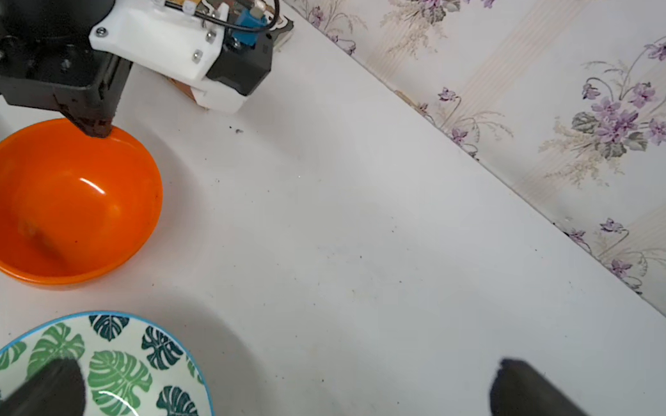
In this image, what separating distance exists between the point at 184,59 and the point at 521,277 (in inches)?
15.67

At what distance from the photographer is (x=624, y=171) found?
0.507 m

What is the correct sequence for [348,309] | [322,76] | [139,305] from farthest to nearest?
[322,76], [348,309], [139,305]

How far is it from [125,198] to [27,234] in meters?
0.066

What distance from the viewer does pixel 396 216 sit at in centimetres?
44.2

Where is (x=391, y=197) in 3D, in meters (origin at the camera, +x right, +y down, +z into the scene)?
(0.057, -0.013, 0.451)

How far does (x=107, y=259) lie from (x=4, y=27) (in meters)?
0.155

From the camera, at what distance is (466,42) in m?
0.499

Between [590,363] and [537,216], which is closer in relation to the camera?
[590,363]

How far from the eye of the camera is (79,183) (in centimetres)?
30.4

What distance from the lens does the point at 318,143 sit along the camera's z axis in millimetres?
444

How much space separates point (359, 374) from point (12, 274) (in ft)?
0.809

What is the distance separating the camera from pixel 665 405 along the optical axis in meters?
0.479

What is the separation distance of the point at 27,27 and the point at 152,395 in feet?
0.644

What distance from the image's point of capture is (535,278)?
48.6 centimetres

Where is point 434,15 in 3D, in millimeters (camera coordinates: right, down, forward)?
(117, -211, 496)

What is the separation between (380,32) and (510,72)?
156 mm

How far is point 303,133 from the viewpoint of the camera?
44.0cm

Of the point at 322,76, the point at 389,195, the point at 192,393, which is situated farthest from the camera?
the point at 322,76

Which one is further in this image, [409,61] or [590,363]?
[409,61]

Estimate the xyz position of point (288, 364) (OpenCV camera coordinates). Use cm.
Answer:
(-3.4, 10.3, 33.0)

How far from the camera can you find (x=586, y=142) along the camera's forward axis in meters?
0.506

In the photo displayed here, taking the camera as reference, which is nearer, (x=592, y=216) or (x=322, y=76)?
(x=322, y=76)
